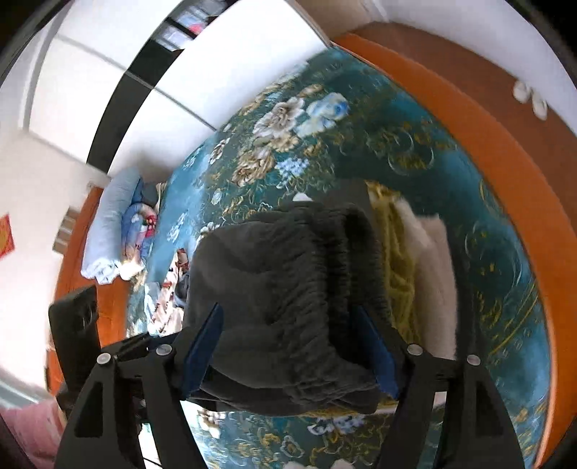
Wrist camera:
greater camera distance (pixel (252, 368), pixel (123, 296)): Pixel (123, 296).
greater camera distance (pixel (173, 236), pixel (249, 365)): Pixel (173, 236).
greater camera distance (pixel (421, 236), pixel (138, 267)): Pixel (138, 267).
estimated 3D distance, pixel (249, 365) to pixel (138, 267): 144.8 cm.
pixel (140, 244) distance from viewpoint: 122.6 cm.
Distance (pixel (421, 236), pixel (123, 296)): 181.3 cm.
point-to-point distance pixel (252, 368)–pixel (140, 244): 146.6 cm.
